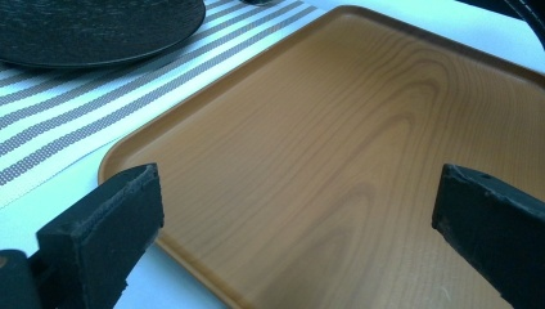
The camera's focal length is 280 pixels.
<question>Identify whichever of the wooden tray @ (334, 148) and the spot at pixel (396, 265) lies farther from the camera. Return JSON.</question>
<answer>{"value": "wooden tray @ (334, 148)"}</answer>
<question>Which one is more distant from the lens: the spot at pixel (116, 269) or the spot at pixel (260, 189)? Return JSON.</question>
<answer>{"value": "spot at pixel (260, 189)"}</answer>
<question>Find the distance between the spot at pixel (139, 30) and the camera. Report lengths in cm. Return JSON.</question>
<answer>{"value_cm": 27.5}</answer>
<question>Calculate the distance from the wooden tray @ (334, 148) to the spot at pixel (451, 117). Report lengths in cm. Return JSON.</question>
<answer>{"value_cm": 12.7}</answer>
<question>how much further back is the spot at pixel (414, 41) compared to the spot at pixel (451, 117)
Report lengths in cm. Return JSON.</question>
<answer>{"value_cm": 9.2}</answer>
<question>Looking at this photo, what's the depth of the spot at pixel (136, 41), in cm? Return JSON.</question>
<answer>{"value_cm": 25.9}</answer>
